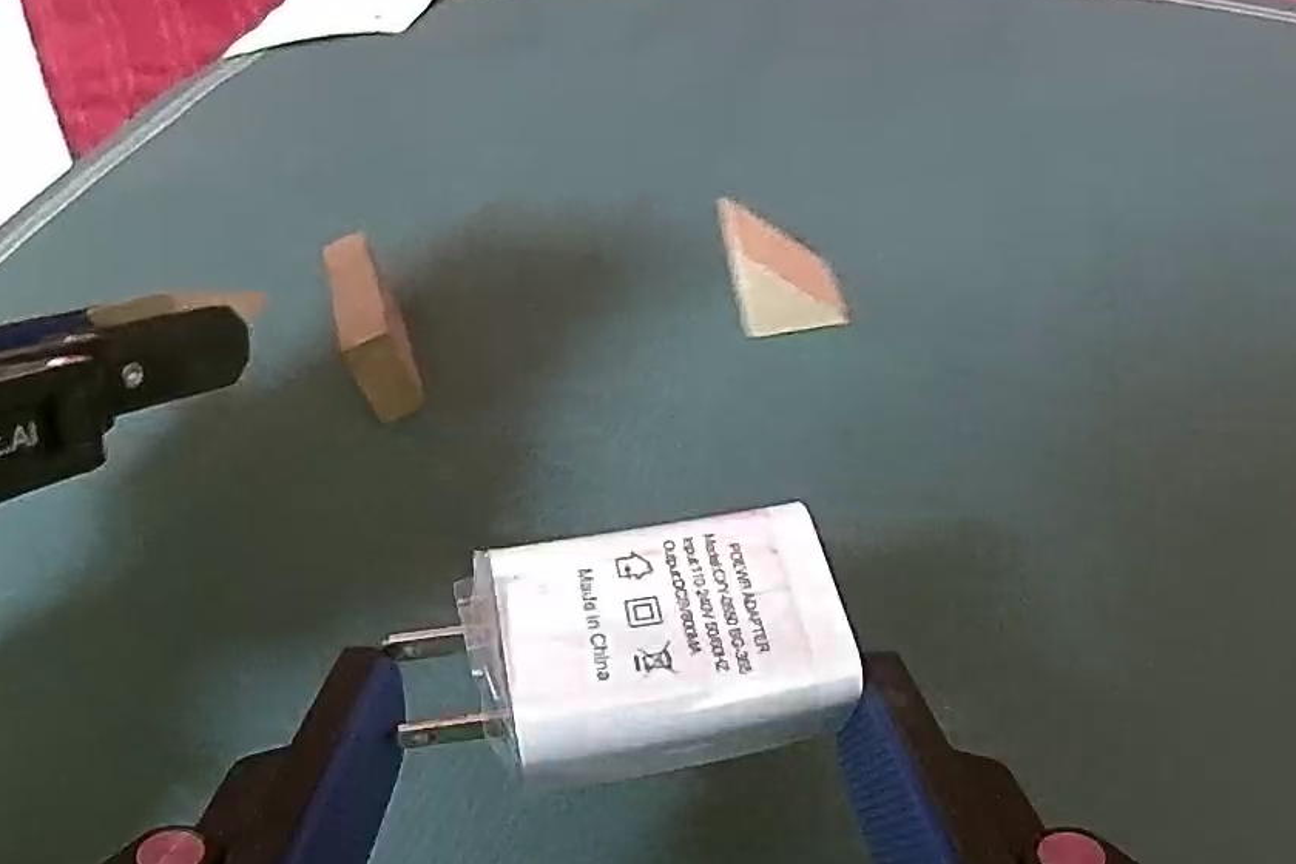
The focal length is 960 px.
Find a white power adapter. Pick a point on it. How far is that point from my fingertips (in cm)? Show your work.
Where the fingertips would meet: at (622, 683), depth ~ 12.9 cm
White power adapter: at (685, 644), depth ~ 11.1 cm
Ahead = object depth - fingertip depth = 11.1 - 12.9 = -1.8 cm
Right of the fingertips ~ 0.7 cm
Down from the fingertips ~ -1.0 cm
Straight-line distance = sqrt(ahead**2 + right**2 + down**2) = sqrt((-1.8)**2 + 0.7**2 + (-1.0)**2) = 2.2 cm
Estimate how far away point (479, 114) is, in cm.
40.1
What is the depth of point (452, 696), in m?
0.184
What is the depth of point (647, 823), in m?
0.158
